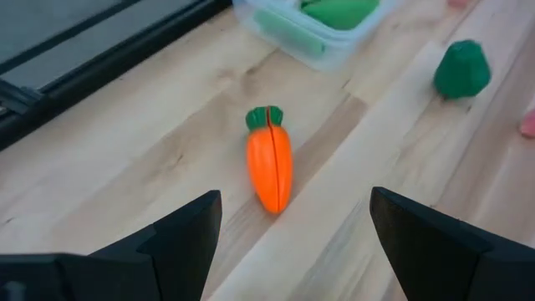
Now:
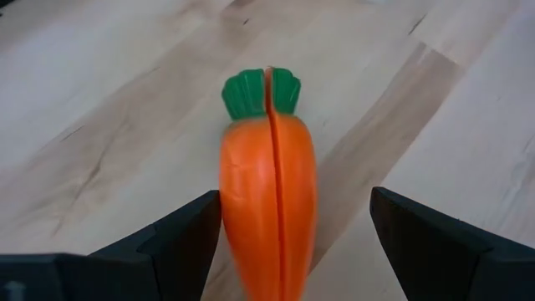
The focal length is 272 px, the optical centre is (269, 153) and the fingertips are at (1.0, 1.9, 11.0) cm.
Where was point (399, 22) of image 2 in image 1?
[337, 82]
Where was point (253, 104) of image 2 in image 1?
[261, 122]
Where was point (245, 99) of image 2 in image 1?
[257, 120]
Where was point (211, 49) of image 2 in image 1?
[236, 97]
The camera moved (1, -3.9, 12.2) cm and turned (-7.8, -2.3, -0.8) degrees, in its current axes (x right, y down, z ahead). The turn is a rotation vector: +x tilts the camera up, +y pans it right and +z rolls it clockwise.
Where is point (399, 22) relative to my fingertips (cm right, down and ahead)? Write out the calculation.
In image 1: (337, 82)
Lens distortion: small
With the camera's turn undone = (337, 82) rotated by (7.8, 2.3, 0.8) degrees = (354, 41)
Parallax in x = 354 − 399 = -45 px
Pixels from centre = 354 − 269 = 85 px
Depth = (focal length × move right − pixels from centre × move ahead) / parallax = (272 × 1 − 85 × 12.2) / (-45) = (272 − 1037) / (-45) = -765 / (-45) = 17.0 cm
Right of the camera ≈ 8.3 cm
Down from the camera ≈ -8.4 cm
From the fingertips = (right, down, depth) − fingertips = (8.3, -8.4, 17.0) − (1.0, 1.9, 11.0) = (7.3, -10.3, 6.0) cm
Between the fingers? no
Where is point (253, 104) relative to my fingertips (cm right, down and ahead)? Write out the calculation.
In image 1: (261, 122)
Lens distortion: small
With the camera's turn undone = (261, 122) rotated by (7.8, 2.3, 0.8) degrees = (273, 84)
Parallax in x = 273 − 253 = 20 px
Pixels from centre = 273 − 269 = 4 px
Depth = (focal length × move right − pixels from centre × move ahead) / parallax = (272 × 1 − 4 × 12.2) / 20 = (272 − 48.8) / 20 = 223.2 / 20 = 11.2 cm
Right of the camera = (x − centre x) × depth / focal length = (253 − 269) × 11.2 / 272 = -0.7 cm
Down from the camera = (y − centre y) × depth / focal length = (104 − 153) × 11.2 / 272 = -2.0 cm
From the fingertips = (right, down, depth) − fingertips = (-0.7, -2.0, 11.2) − (1.0, 1.9, 11.0) = (-1.7, -3.9, 0.2) cm
Between the fingers? no
